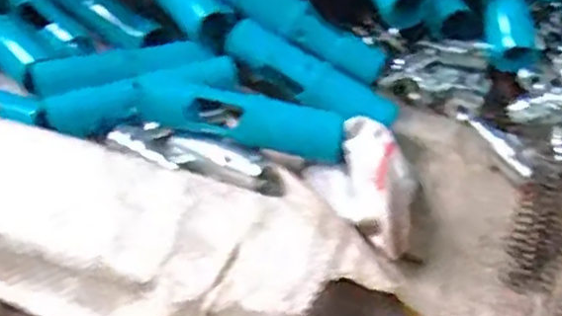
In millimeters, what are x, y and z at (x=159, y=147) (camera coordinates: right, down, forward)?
(-75, -6, 446)

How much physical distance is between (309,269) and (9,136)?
19.3 cm

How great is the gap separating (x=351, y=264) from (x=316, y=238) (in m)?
0.023

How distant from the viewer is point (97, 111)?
18.16 inches

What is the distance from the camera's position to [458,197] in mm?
451

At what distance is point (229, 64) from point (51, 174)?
0.448 feet

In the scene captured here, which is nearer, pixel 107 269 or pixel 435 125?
pixel 107 269

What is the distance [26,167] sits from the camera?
0.408 metres

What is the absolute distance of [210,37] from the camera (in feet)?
1.585

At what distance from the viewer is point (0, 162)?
40.8 cm

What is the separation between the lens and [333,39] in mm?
480

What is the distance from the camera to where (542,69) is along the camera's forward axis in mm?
493

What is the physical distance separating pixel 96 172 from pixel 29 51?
135 mm

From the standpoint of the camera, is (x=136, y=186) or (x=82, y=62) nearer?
(x=136, y=186)

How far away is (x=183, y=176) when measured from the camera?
40.6cm

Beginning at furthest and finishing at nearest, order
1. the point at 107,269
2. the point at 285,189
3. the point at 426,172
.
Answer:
the point at 426,172
the point at 285,189
the point at 107,269

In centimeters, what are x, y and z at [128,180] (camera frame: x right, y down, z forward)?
(-8.5, 1.2, 40.2)

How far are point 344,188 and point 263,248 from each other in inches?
2.91

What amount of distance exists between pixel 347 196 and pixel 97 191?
0.465 feet

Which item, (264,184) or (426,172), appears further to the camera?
(426,172)

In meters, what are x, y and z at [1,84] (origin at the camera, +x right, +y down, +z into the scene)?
(-0.190, -0.050, 0.496)

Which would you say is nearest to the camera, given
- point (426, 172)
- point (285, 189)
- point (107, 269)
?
point (107, 269)

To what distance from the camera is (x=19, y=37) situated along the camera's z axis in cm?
49.9
